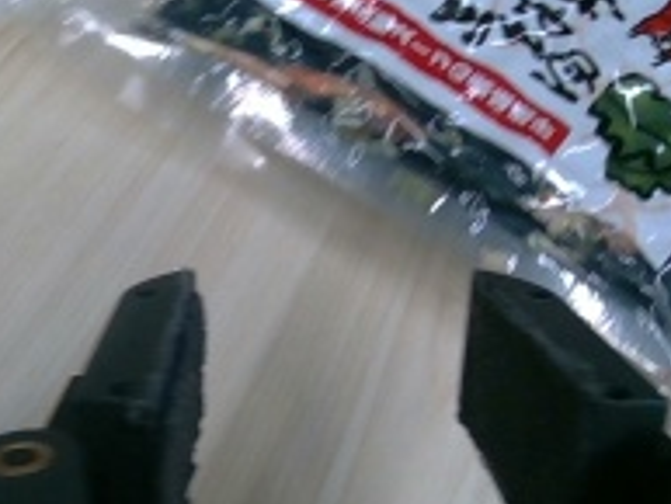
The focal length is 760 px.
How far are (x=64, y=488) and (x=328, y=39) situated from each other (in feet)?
0.471

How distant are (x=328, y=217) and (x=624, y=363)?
10.4 cm

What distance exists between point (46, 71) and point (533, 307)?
0.138m

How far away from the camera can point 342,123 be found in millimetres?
175

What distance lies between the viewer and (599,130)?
18.6 cm

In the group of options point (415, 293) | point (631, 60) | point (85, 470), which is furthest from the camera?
point (631, 60)

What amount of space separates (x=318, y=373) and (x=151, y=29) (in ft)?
0.326

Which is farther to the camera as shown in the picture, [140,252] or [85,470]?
[140,252]

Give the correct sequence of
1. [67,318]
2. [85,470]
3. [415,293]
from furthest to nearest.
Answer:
1. [415,293]
2. [67,318]
3. [85,470]

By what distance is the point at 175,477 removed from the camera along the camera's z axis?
0.078 meters

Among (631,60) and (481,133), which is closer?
(481,133)

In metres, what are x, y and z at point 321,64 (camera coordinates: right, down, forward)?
(-0.004, -0.044, 0.181)

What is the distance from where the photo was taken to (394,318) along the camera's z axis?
0.559ft

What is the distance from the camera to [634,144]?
0.612ft

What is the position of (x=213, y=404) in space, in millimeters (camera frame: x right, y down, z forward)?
(-25, 31, 152)

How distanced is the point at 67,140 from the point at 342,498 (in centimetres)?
10.2

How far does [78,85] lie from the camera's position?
0.181m

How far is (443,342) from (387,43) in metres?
0.073

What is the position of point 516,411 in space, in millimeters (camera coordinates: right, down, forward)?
(21, 19, 89)

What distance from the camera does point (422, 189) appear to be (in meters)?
0.171

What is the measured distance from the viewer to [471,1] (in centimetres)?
19.6

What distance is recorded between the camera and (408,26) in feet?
0.620
